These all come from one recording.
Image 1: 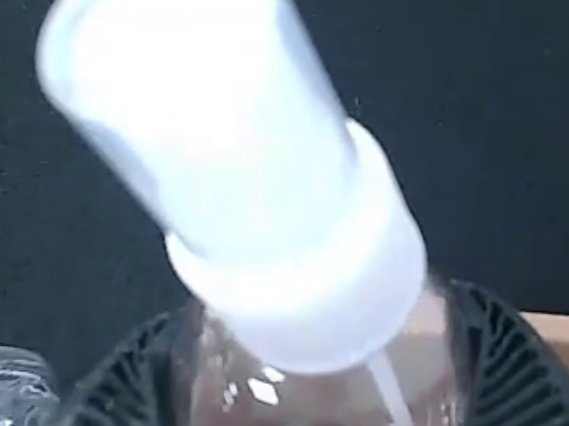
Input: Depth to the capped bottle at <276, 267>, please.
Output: 81mm.
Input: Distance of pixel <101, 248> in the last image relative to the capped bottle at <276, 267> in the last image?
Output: 146mm.
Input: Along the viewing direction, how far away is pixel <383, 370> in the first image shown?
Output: 99mm.
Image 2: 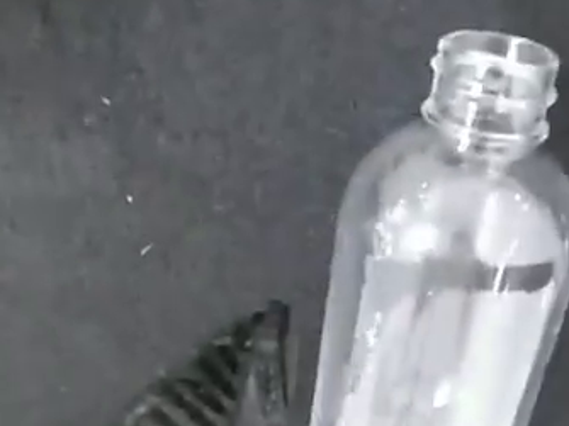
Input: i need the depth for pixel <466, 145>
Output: 118mm.
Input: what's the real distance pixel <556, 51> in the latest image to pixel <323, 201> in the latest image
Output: 53mm.
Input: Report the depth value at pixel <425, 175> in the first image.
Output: 217mm.
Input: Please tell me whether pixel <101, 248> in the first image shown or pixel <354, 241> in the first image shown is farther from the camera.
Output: Pixel <101, 248> in the first image shown.
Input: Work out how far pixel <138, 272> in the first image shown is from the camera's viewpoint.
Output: 214mm.
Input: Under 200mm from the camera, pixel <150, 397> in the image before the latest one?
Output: Yes.
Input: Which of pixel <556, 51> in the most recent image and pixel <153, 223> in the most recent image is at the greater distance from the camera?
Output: Pixel <153, 223> in the most recent image.
